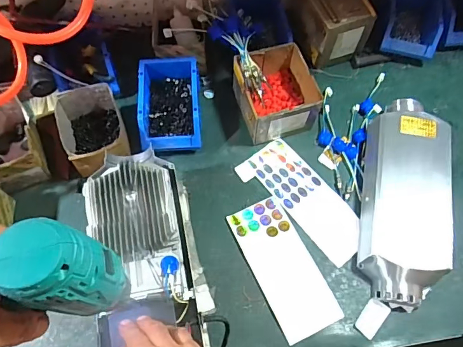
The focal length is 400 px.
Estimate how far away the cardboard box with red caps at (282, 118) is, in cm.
80.2
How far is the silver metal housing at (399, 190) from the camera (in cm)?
72.9
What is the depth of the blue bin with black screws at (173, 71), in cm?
79.3
